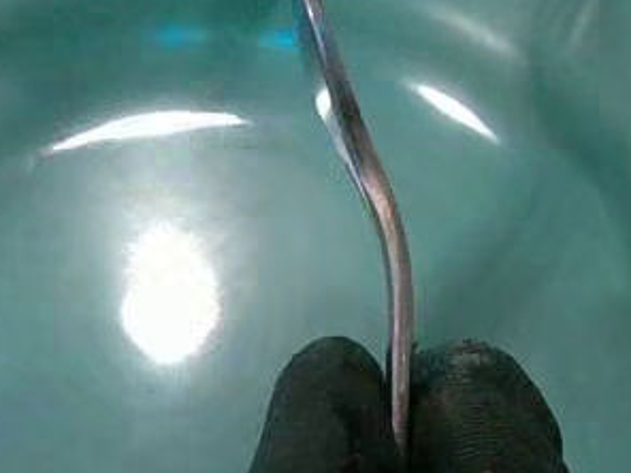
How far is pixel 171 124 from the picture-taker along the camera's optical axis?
0.498ft

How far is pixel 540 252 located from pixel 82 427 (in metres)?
0.075

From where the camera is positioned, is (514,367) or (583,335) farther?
(583,335)

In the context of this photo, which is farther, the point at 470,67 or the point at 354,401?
the point at 470,67

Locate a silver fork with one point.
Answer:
(359, 128)

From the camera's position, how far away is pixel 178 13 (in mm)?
156

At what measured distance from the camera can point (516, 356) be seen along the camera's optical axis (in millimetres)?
127

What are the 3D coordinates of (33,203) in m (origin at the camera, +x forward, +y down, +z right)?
(0.147, -0.005, -0.047)

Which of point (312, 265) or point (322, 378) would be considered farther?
point (312, 265)

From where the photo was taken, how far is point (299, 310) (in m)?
0.134

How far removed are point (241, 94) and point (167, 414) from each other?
0.190 ft

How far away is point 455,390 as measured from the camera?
0.081 meters

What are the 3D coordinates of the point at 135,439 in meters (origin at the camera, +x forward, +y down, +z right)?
(0.125, 0.030, -0.026)

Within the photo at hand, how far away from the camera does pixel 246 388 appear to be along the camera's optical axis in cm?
12.8

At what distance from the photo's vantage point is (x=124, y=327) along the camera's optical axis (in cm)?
13.4

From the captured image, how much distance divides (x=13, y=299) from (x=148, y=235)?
0.077 ft

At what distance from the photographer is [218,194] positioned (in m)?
0.145
